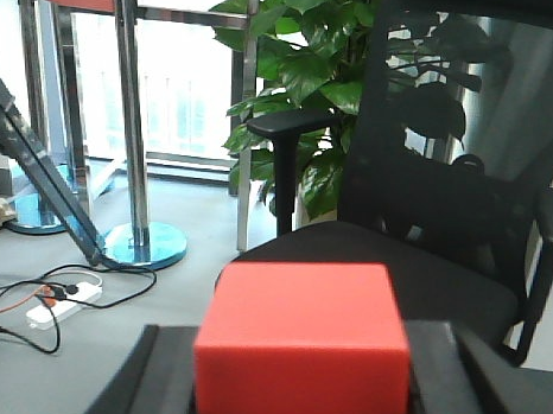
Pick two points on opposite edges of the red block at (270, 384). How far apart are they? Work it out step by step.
Physical size ≈ 3.0 cm
Opposite edges: (196, 384), (407, 384)
Apparent size = 407 − 196 = 211 px
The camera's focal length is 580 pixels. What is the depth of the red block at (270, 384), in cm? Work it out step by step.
Distance = focal length × physical size ÷ apparent size = 580 × 3.0 ÷ 211 = 8.2 cm
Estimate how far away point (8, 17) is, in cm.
213.1
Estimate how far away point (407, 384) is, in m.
0.083
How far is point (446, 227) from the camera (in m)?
1.239
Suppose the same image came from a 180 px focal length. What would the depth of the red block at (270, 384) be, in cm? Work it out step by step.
Distance = focal length × physical size ÷ apparent size = 180 × 3.0 ÷ 211 = 2.6 cm
